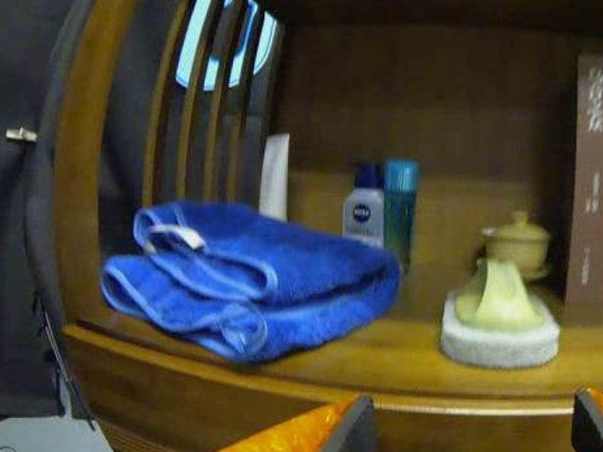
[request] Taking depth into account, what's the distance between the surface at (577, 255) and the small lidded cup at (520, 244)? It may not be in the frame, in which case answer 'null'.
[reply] around 0.081 meters
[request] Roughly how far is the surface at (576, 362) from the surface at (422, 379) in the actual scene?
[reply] around 0.096 meters
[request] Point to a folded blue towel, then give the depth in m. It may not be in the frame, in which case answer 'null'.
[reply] (244, 279), 0.273 meters
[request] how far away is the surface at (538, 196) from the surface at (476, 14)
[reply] around 0.289 meters
